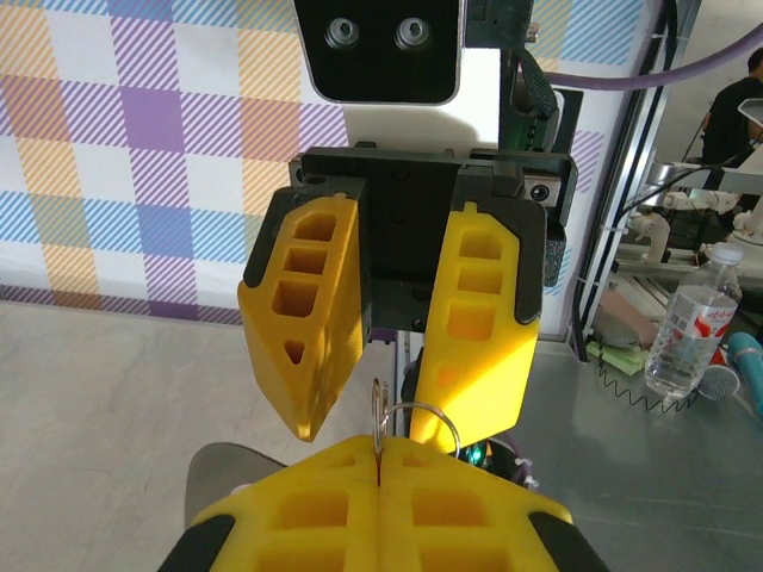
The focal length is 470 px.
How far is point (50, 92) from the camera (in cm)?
68.2
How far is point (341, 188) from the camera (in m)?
0.14
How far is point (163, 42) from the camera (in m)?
0.65
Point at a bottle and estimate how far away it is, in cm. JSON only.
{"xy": [703, 304], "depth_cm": 60.8}
